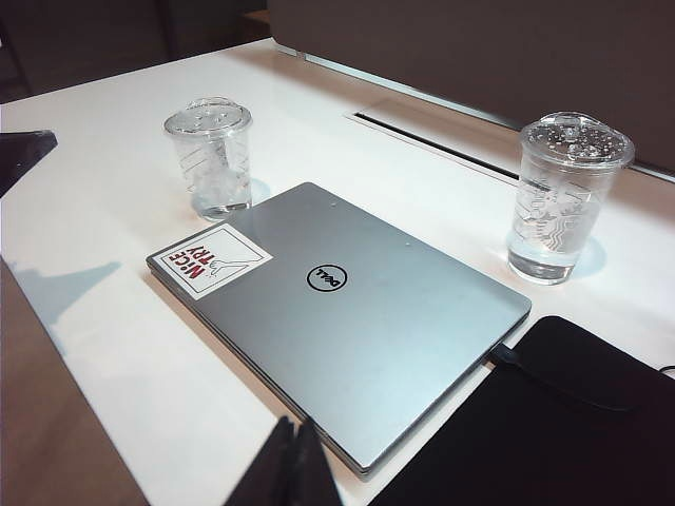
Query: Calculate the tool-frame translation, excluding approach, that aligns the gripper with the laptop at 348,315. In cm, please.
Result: right: 0.8 centimetres, down: 19.6 centimetres
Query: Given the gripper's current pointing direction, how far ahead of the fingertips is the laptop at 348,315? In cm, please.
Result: 27.8 centimetres
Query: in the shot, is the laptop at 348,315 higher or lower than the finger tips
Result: higher
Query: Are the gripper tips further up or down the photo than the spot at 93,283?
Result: down
